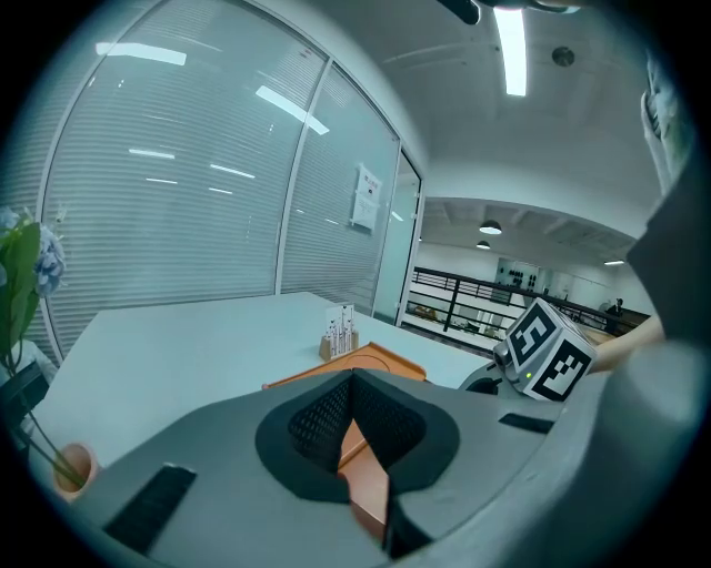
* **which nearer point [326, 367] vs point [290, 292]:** point [326, 367]
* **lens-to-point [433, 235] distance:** 450.2 centimetres
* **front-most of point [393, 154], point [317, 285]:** point [317, 285]
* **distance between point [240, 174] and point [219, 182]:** 10.2 centimetres
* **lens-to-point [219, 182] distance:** 52.1 centimetres
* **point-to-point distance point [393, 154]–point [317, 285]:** 156.9 centimetres
